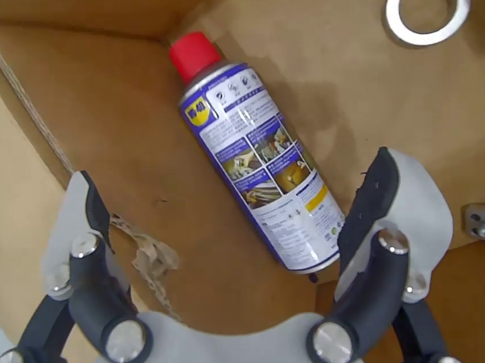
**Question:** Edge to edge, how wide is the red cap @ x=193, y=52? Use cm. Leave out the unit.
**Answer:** 3.1

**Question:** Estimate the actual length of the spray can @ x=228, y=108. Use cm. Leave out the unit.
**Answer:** 19.8

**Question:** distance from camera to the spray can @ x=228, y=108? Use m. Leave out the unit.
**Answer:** 0.184

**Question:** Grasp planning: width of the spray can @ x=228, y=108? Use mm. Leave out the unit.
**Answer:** 63

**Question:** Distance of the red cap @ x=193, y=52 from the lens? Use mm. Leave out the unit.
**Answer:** 195

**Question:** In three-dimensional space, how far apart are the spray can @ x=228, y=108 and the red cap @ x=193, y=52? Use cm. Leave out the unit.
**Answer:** 5.0

